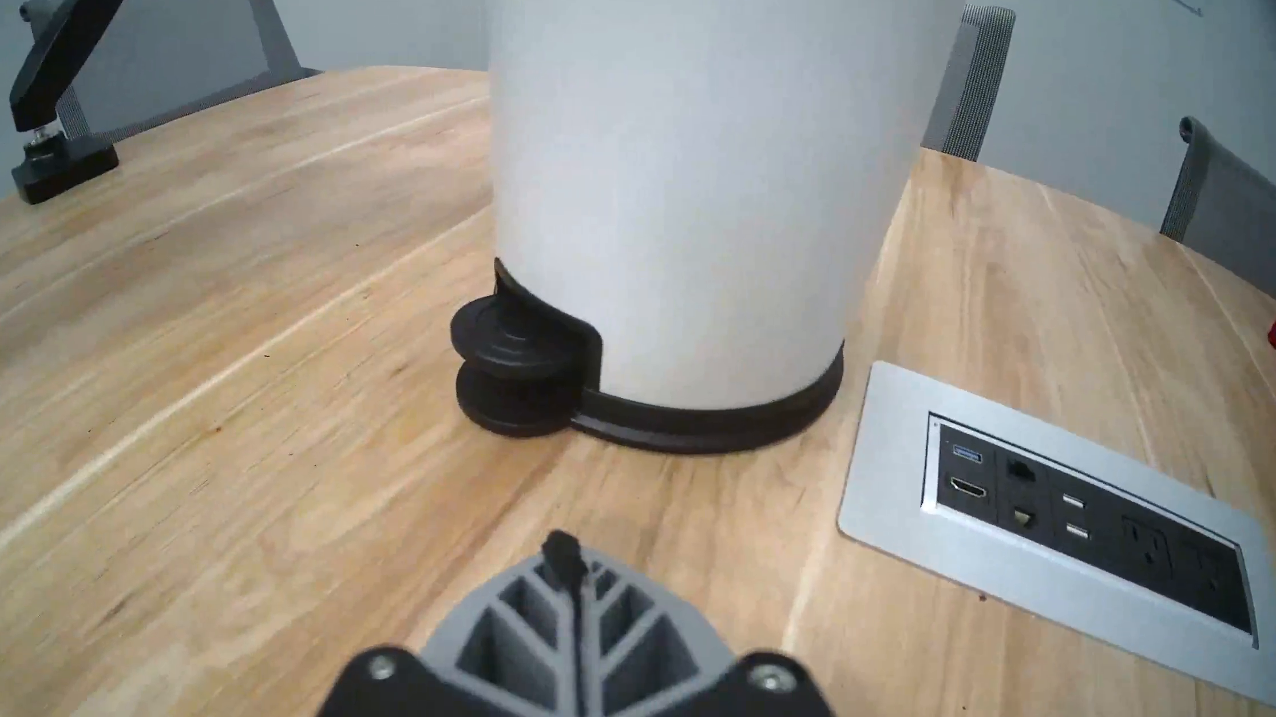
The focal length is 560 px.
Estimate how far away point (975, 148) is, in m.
0.641
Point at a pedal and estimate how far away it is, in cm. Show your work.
Pixel: (523, 356)
Edges: (454, 316), (580, 410)
Apparent span = sqrt((580 - 454)^2 + (410 - 316)^2) = 157 px
Real span: about 6.4 cm
Distance from the camera = focal length * real span / apparent span = 560 * 6.4 / 157 = 22.8 cm
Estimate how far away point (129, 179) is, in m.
0.448
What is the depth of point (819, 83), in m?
0.141
